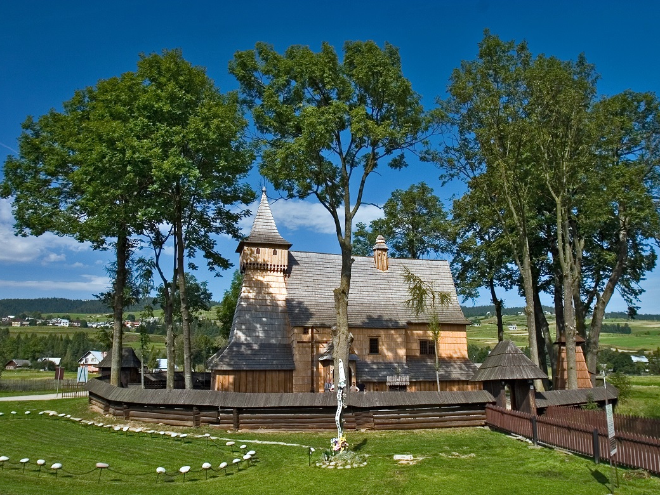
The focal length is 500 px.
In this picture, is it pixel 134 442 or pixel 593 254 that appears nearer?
pixel 134 442

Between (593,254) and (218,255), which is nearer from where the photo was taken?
(218,255)

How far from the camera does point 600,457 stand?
1389 centimetres

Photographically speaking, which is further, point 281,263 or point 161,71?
point 281,263

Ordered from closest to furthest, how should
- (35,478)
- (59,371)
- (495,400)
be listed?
(35,478)
(495,400)
(59,371)

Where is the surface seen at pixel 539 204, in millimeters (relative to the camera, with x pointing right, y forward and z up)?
(14255, 33825, 2963)

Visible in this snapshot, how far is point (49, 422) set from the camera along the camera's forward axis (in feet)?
70.6

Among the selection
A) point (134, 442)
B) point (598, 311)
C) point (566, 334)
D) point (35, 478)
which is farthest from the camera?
point (598, 311)

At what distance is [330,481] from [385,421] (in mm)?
7933

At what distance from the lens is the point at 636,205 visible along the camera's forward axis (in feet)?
97.6

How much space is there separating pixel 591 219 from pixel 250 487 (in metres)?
24.5

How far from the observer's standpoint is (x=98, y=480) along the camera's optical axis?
12.4 meters

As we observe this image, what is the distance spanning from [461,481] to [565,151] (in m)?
19.7

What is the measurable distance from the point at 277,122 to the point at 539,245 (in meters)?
23.3

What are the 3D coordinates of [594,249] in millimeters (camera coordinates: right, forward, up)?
(18185, 34097, -109)

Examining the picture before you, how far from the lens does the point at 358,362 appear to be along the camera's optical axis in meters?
29.8

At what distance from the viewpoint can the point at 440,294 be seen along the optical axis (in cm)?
2688

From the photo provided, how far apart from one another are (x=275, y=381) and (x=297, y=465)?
14471 millimetres

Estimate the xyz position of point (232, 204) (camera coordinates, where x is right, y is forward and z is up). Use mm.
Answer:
(-5384, 27603, 2368)

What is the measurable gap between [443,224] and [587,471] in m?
30.1

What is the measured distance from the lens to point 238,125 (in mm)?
25831

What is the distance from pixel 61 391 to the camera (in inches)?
1763

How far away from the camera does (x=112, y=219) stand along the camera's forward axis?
2375 centimetres
